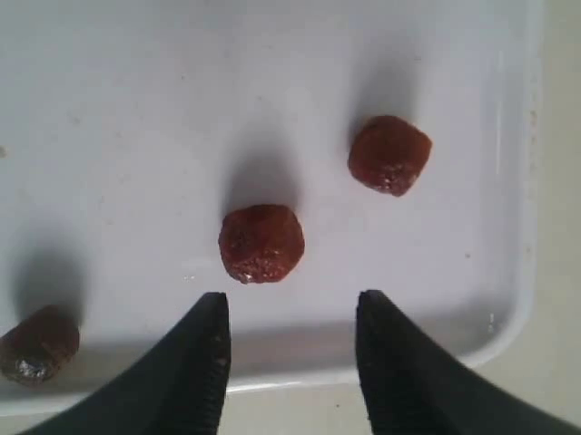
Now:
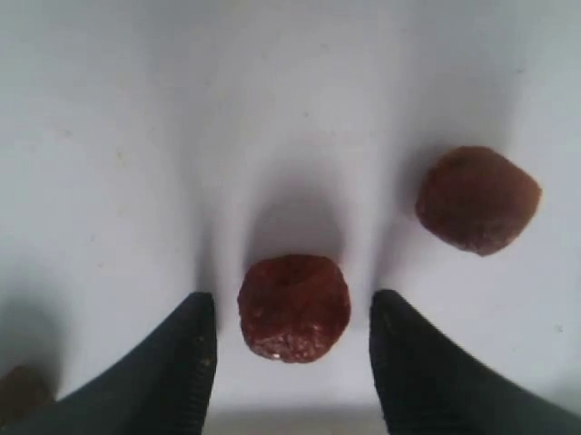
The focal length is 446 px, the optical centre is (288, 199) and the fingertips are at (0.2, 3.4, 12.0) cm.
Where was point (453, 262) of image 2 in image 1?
[375, 203]
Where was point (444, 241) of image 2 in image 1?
[367, 186]
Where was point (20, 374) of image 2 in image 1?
[51, 309]
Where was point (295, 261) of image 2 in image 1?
[261, 209]
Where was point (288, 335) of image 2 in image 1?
[256, 258]
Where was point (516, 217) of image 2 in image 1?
[414, 163]
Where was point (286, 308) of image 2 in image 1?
[254, 240]
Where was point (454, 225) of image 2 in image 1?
[373, 173]
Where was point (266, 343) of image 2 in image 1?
[240, 265]
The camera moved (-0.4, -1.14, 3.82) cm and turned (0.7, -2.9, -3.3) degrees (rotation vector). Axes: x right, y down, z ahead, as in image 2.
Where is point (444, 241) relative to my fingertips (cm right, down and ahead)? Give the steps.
Match in image 1: (367, 186)
Lens distortion: small
Corrected for the turn = (367, 186) rotated by (-0.7, 2.9, 3.3) degrees = (391, 197)
Parallax in x = 391 − 444 = -53 px
Pixels from centre = 391 − 288 = 103 px
Depth = (focal length × move right − pixels from centre × move ahead) ÷ parallax = (446 × (-0.4) − 103 × 3.82) ÷ (-53) = (-178.4 − 393.46) ÷ (-53) = -571.86 ÷ (-53) = 10.8 cm
Right of the camera = (x − centre x) × depth ÷ focal length = (444 − 288) × 10.8 ÷ 446 = 3.8 cm
Down from the camera = (y − centre y) × depth ÷ focal length = (241 − 199) × 10.8 ÷ 446 = 1.0 cm
From the fingertips = (right, down, depth) − fingertips = (3.8, 1.0, 10.8) − (0.2, 3.4, 12.0) = (3.6, -2.4, -1.2) cm
Between the fingers? no
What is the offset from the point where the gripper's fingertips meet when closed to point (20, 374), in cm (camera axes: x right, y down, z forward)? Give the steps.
Match in image 1: (51, 309)
Lens distortion: small
Corrected for the turn = (51, 309) rotated by (-0.7, 2.9, 3.3) degrees = (73, 299)
Parallax in y = 299 − 374 = -75 px
Pixels from centre = 299 − 199 = 100 px
Depth = (focal length × move down − pixels from centre × move ahead) ÷ parallax = (446 × (-1.14) − 100 × 3.82) ÷ (-75) = (-508.44 − 382) ÷ (-75) = -890.44 ÷ (-75) = 11.9 cm
Right of the camera = (x − centre x) × depth ÷ focal length = (20 − 288) × 11.9 ÷ 446 = -7.2 cm
Down from the camera = (y − centre y) × depth ÷ focal length = (374 − 199) × 11.9 ÷ 446 = 4.7 cm
From the fingertips = (right, down, depth) − fingertips = (-7.2, 4.7, 11.9) − (0.2, 3.4, 12.0) = (-7.4, 1.3, -0.1) cm
Between the fingers? no
